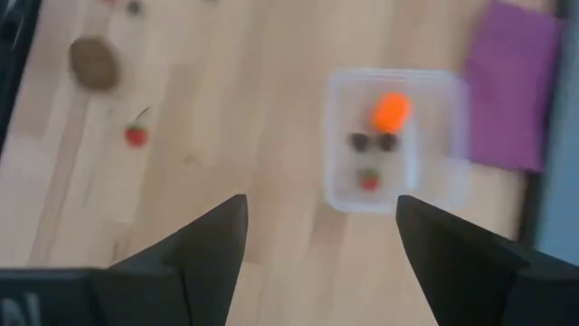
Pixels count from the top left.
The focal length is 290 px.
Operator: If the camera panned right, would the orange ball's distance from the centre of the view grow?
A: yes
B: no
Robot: B
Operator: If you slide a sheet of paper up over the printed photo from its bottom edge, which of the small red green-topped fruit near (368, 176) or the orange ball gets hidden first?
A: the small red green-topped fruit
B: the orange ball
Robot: A
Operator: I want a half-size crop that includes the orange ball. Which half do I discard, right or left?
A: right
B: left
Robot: B
